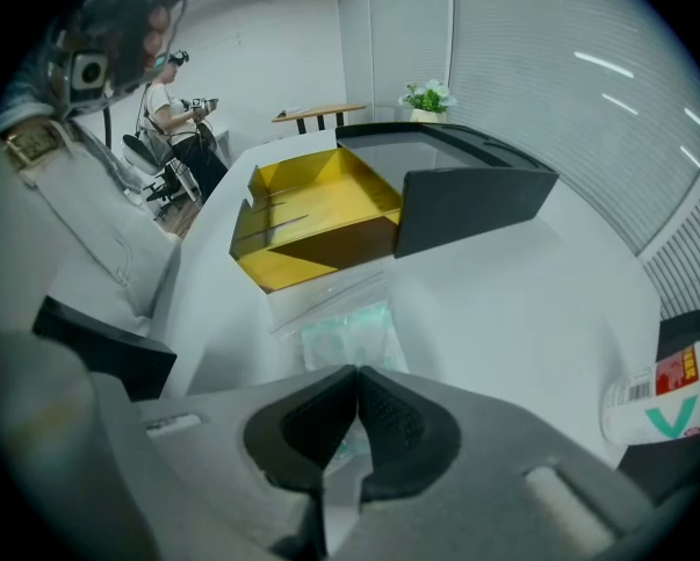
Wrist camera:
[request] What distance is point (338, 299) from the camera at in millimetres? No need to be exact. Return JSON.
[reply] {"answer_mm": 140}
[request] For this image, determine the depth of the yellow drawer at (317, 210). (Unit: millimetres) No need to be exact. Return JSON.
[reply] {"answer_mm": 203}
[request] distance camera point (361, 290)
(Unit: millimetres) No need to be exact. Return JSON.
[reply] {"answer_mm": 142}
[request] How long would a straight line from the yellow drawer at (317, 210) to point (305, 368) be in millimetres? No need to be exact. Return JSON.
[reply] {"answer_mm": 171}
